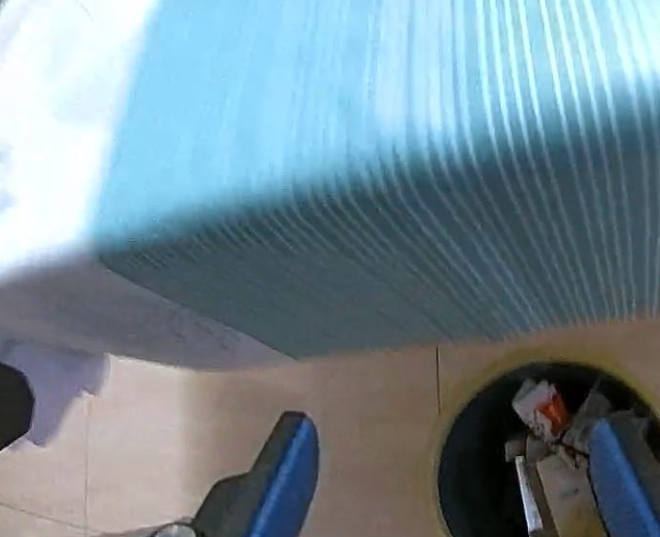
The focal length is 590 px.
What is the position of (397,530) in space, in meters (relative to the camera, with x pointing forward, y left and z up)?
(0.762, -0.082, -0.365)

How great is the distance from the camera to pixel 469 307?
0.676ft

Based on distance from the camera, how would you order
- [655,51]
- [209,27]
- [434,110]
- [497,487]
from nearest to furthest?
[655,51]
[434,110]
[209,27]
[497,487]

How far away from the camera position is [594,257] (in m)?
0.164

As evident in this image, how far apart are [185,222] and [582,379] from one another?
0.482 m

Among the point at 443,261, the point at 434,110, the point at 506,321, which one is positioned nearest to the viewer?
the point at 434,110

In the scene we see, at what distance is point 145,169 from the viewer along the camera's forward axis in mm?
186

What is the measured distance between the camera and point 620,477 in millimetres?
90

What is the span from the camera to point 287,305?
21.4 cm

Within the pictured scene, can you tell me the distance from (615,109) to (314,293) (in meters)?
0.119

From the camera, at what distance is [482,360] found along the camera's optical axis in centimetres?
78.1

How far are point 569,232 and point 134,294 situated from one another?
0.153 m

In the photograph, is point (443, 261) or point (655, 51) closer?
point (655, 51)

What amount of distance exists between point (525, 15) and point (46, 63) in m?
0.249

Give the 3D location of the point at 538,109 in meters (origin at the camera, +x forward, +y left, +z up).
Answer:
(0.122, -0.045, 0.036)

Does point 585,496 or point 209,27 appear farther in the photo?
point 585,496

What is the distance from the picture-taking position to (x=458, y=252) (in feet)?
0.545

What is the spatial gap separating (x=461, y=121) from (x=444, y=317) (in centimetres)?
10.2

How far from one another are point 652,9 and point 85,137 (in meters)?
0.202

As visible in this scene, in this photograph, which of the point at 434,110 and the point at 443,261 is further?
the point at 443,261

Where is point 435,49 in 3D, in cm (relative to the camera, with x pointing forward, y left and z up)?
(14.2, -2.5, 5.6)

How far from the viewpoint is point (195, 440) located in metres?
0.994

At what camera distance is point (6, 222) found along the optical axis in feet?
0.770
